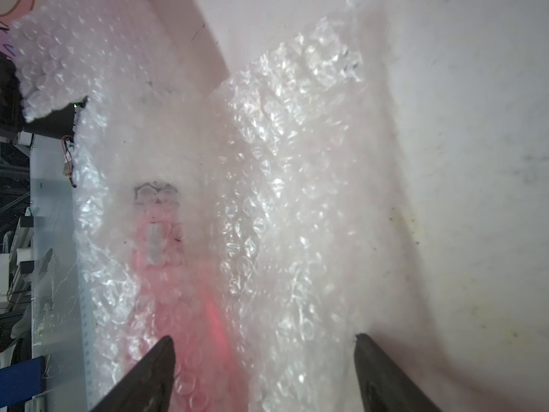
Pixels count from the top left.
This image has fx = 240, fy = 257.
### The white label seen at (157,241): nearer than 200mm to the end effector's fingertips?
Yes.

